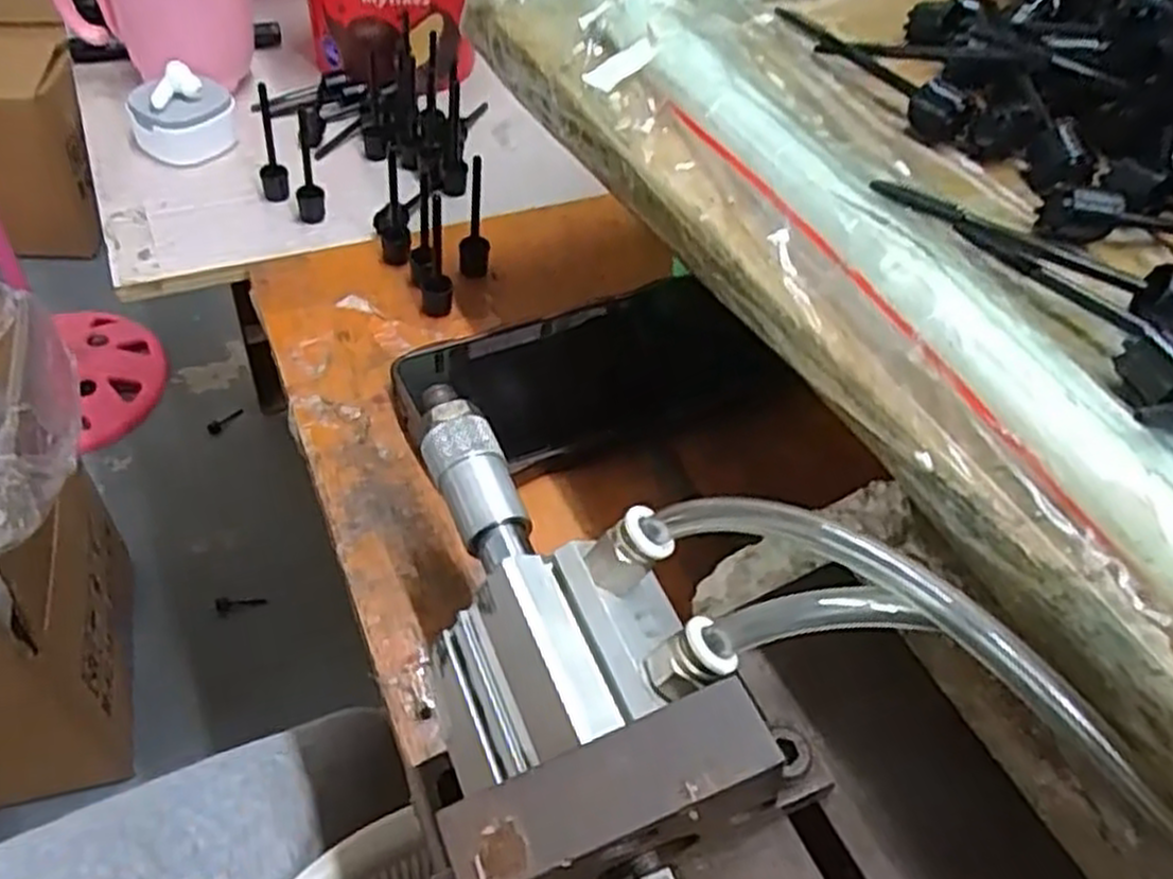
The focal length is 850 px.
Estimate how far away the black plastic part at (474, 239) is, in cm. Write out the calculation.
Edge pixels: (474, 156), (474, 280)
Actual span ~ 6.0 cm
Apparent span = 280 - 156 = 124 px
Depth = focal length * actual span / apparent span = 850 * 6.0 / 124 = 41.1 cm
